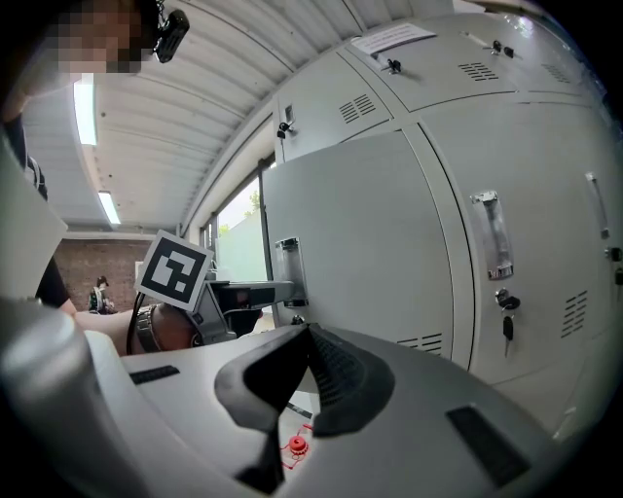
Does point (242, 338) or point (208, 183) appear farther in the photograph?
point (208, 183)

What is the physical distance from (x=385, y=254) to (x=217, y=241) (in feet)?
9.329

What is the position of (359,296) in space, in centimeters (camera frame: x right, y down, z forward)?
(7.1, 6.8, 20.7)

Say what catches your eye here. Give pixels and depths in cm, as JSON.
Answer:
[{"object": "door", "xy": [370, 234], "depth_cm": 20.5}]

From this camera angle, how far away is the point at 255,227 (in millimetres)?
1669

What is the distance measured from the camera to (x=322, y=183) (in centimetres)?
24.3

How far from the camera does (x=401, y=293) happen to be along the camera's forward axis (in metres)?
0.180

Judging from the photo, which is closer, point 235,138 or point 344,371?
point 344,371

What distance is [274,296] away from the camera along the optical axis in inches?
7.60

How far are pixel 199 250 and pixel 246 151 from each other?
1.806 metres

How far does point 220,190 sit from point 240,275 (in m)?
1.331

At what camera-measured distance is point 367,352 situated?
61 millimetres

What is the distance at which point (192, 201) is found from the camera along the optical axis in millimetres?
2321

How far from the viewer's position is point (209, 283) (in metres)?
0.131

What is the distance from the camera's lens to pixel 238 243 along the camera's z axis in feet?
6.244

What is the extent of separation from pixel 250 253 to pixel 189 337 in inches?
67.48

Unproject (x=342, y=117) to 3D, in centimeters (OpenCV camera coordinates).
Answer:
(6.4, -28.1, 24.2)

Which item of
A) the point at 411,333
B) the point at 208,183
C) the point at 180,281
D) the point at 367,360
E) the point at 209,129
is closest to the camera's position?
the point at 367,360
